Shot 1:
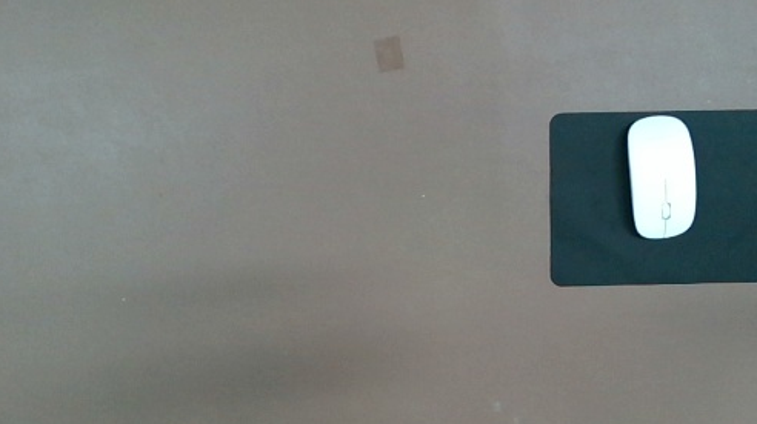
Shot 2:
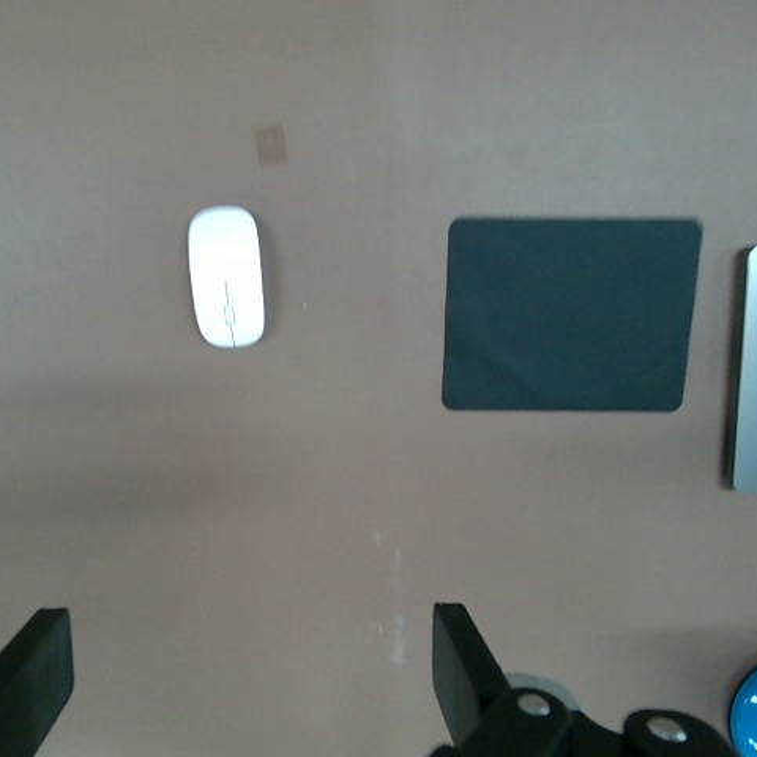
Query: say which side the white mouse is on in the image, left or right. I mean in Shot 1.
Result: Right
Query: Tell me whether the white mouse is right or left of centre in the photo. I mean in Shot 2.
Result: Left
